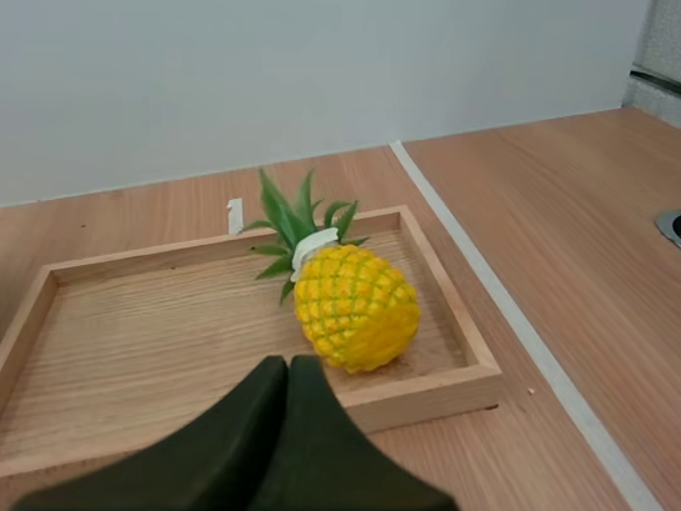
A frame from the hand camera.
distance camera the pineapple at [354, 305]
Tell me briefly.
Answer: Depth: 22.7 cm.
Quick check: how far is the wooden tray at [442, 394] from the spot at pixel [532, 29]? Tell me briefly.
Answer: Straight line: 38.3 cm.
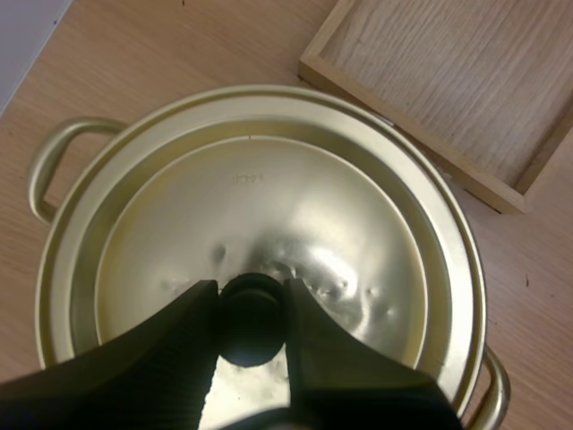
distance camera the knob at [249, 327]
Tell me briefly.
Answer: Depth: 11.2 cm.
Quick check: how far is the spot at pixel [530, 105] from the knob at [249, 327]? Tell me briefly.
Answer: Straight line: 21.8 cm.
